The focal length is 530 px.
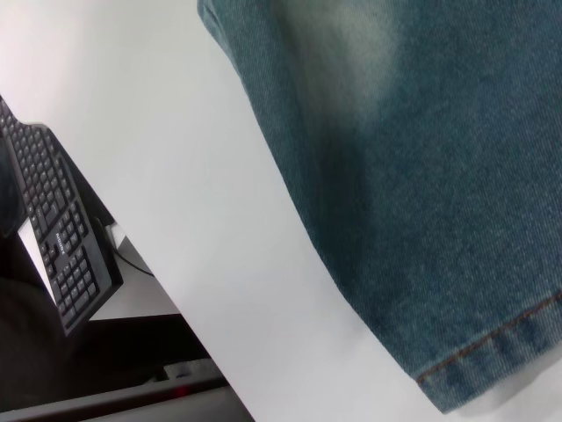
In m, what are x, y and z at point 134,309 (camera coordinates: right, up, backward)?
(-0.222, -0.142, -0.782)

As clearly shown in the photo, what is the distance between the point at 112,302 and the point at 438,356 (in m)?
0.62

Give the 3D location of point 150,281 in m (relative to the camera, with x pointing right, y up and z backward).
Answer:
(-0.197, -0.101, -0.771)

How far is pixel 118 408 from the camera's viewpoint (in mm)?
560

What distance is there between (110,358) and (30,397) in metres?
0.12

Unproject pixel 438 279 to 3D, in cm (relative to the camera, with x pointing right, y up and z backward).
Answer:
(6.3, -2.8, -22.2)

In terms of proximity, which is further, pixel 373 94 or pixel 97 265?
pixel 97 265

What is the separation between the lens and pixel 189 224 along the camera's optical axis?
32.0 centimetres

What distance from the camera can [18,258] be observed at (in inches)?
34.62

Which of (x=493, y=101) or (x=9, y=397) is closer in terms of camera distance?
(x=493, y=101)

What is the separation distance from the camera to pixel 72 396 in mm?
809

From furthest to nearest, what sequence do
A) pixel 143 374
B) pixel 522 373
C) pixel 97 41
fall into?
1. pixel 143 374
2. pixel 97 41
3. pixel 522 373

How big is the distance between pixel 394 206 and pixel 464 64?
65 millimetres

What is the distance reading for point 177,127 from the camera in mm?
332

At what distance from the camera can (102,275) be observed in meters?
0.68

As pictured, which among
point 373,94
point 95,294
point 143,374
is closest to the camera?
point 373,94

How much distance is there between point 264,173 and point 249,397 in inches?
4.68

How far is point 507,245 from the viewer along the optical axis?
20.7cm

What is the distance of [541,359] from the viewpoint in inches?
7.75

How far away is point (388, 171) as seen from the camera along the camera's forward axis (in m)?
0.24

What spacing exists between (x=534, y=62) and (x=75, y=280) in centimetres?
65.1

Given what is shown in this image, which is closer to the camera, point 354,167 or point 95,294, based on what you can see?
point 354,167

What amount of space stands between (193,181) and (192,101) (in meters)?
0.05
